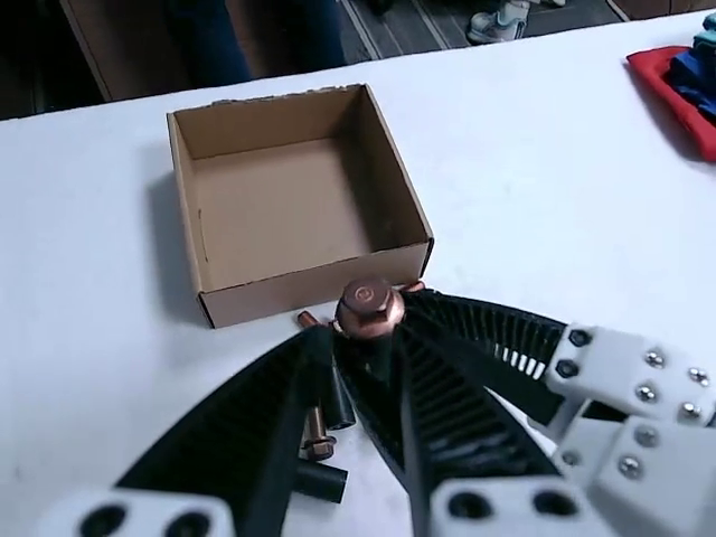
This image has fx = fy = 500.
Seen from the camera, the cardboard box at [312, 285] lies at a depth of 33 cm.
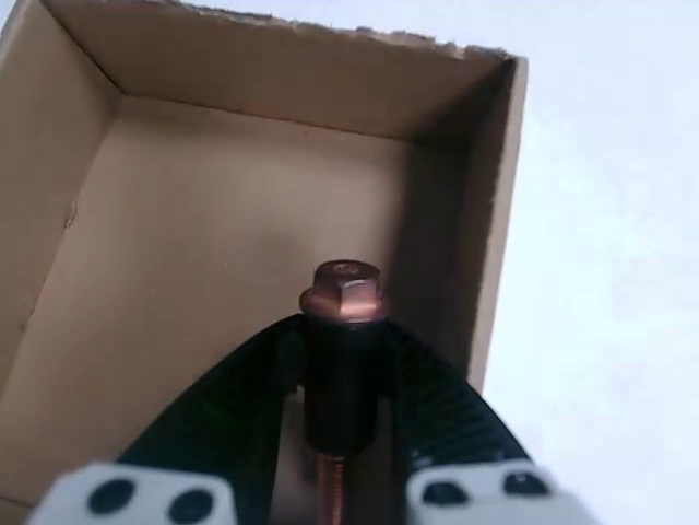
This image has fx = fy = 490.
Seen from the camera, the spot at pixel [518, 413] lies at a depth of 17 cm.
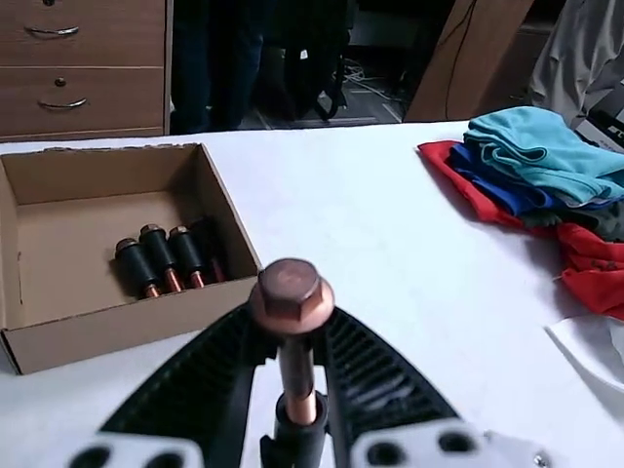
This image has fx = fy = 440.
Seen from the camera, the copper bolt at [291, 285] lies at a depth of 11 cm.
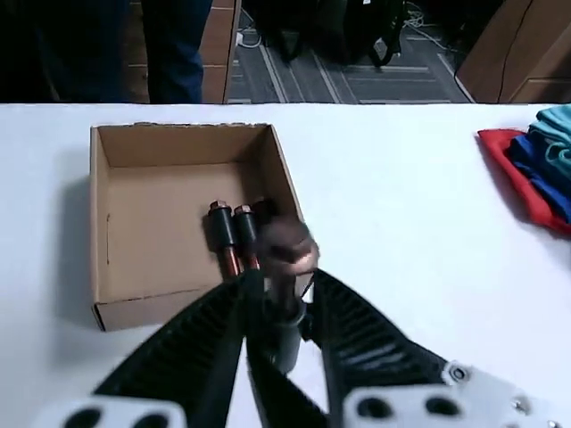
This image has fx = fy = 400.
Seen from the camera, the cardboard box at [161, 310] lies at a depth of 29 cm.
